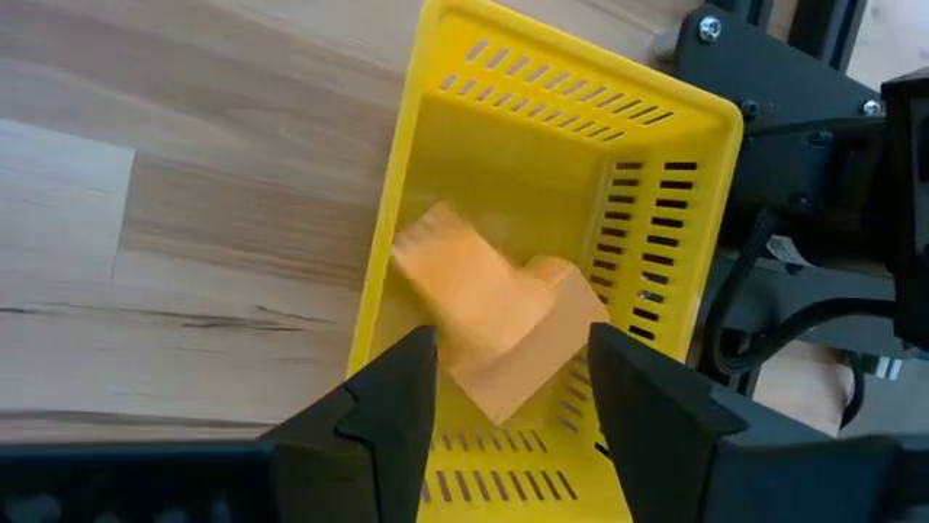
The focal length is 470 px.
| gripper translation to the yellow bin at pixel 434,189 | left 2.6 cm / up 1.8 cm / forward 8.7 cm |
